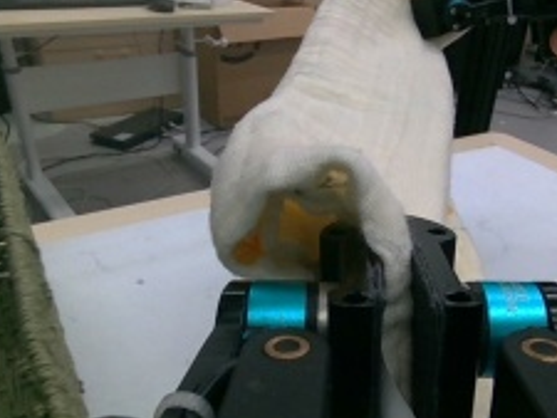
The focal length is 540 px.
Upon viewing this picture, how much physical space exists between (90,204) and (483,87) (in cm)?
134.9

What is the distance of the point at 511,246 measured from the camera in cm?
48.9

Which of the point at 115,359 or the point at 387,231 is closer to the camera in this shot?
the point at 387,231

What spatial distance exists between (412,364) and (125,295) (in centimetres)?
35.9

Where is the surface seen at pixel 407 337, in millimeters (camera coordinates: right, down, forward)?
(23, 22, 91)

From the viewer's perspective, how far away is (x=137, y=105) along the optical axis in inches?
102.97

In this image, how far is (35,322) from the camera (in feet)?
0.683

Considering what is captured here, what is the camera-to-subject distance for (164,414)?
0.215ft

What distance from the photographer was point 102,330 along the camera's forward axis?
15.07 inches

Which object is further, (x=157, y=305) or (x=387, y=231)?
(x=157, y=305)

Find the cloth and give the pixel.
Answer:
(362, 127)

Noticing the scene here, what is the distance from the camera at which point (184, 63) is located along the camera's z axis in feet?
6.586

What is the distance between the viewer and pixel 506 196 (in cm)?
58.1

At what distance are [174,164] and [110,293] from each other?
1.852 meters

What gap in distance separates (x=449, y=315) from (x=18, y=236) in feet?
0.765

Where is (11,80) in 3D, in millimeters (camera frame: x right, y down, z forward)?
(-810, -390, 1741)

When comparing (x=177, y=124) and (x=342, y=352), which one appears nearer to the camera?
(x=342, y=352)

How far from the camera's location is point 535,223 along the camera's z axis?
0.528 m
